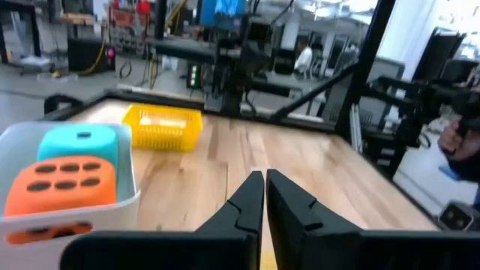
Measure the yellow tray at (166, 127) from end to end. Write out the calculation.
Actual size ≈ 14.6 cm
Edges: (123, 123), (199, 132)
Apparent size = √((199 - 123)² + (132 - 123)²) = 77 px
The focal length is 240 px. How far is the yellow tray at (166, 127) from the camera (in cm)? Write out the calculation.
Depth = focal length · actual size / apparent size = 240 · 14.6 / 77 = 45.5 cm
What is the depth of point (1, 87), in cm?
296.8
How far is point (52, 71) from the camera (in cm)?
375.1
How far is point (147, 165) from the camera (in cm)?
42.5
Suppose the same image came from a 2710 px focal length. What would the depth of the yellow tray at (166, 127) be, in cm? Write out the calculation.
Depth = focal length · actual size / apparent size = 2710 · 14.6 / 77 = 513.8 cm
